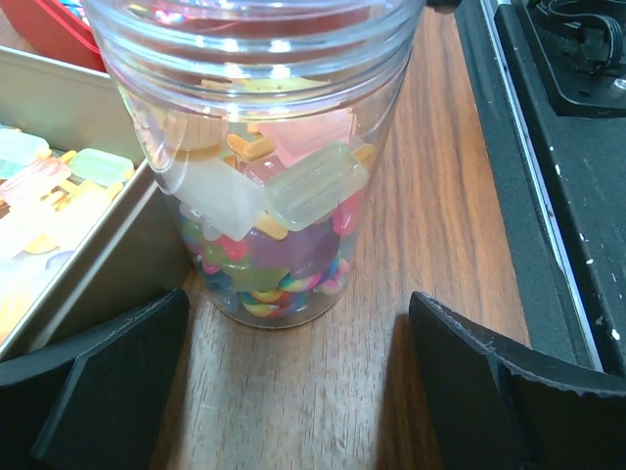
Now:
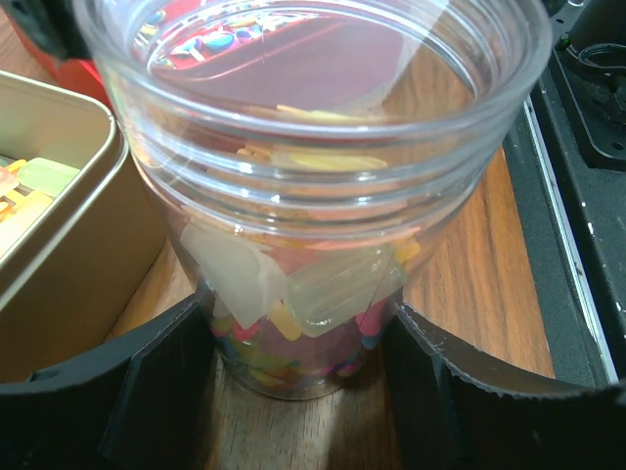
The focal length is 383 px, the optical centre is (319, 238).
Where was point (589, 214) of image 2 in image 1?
[556, 157]
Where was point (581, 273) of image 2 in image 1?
[551, 215]
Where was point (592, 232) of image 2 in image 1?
[559, 173]
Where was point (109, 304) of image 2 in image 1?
hidden
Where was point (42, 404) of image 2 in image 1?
on the gripper
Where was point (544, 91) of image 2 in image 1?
[516, 48]
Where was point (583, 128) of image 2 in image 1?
[552, 79]
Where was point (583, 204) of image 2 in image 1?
[551, 148]
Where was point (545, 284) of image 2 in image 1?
[517, 225]
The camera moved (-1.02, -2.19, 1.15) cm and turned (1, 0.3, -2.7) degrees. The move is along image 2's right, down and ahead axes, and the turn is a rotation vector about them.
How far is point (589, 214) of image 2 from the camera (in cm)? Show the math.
In image 1: (556, 157)
Lens distortion: small
Without the rotation = (556, 157) rotated by (-1, -0.3, 2.7) degrees = (556, 175)
Disparity in y = 175 - 214 = -39 px
Pixels from centre = 175 - 238 = -63 px
Depth = (focal length × move down - pixels from centre × move ahead) / disparity = (383 × (-2.19) - (-63) × 1.15) / (-39) = (-838.77 - (-72.45)) / (-39) = -766.32 / (-39) = 19.6 cm
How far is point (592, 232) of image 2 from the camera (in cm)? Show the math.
In image 1: (559, 173)
Lens distortion: small
Without the rotation = (559, 173) rotated by (-1, -0.3, 2.7) degrees = (558, 191)
Disparity in y = 191 - 232 = -41 px
Pixels from centre = 191 - 238 = -47 px
Depth = (focal length × move down - pixels from centre × move ahead) / disparity = (383 × (-2.19) - (-47) × 1.15) / (-41) = (-838.77 - (-54.05)) / (-41) = -784.72 / (-41) = 19.1 cm
